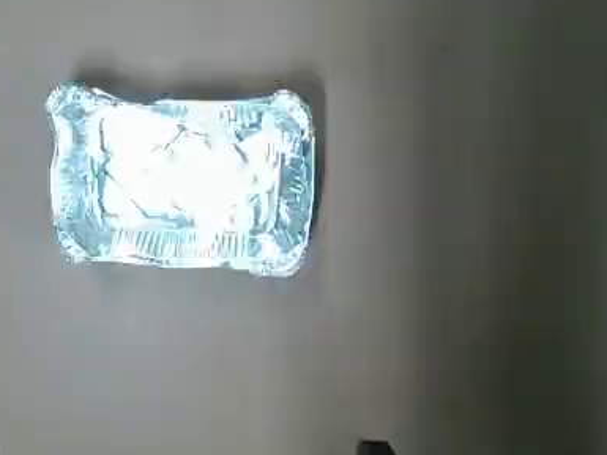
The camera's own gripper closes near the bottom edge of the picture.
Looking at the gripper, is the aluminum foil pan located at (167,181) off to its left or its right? Left
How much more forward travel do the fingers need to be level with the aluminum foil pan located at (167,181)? ~41.3 centimeters
